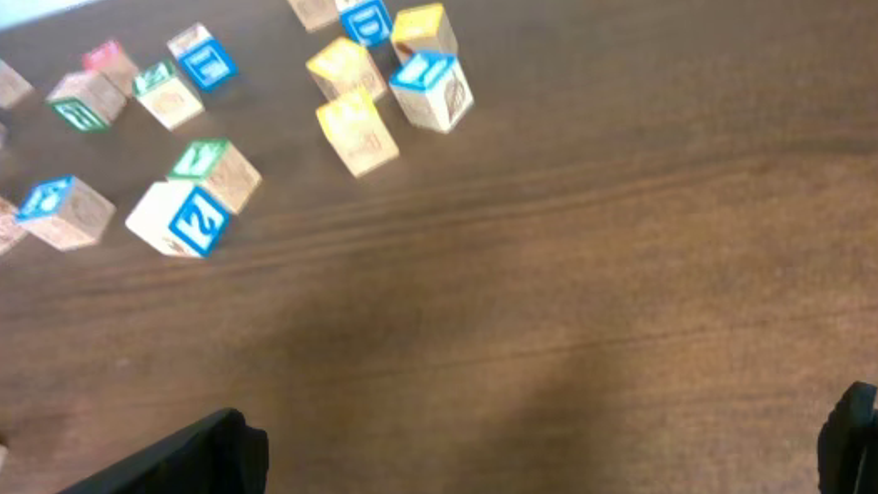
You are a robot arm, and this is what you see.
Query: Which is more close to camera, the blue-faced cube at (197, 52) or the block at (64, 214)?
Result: The block.
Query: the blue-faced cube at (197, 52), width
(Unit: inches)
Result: 1.2 inches.
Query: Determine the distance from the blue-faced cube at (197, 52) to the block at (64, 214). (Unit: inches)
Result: 5.8 inches.
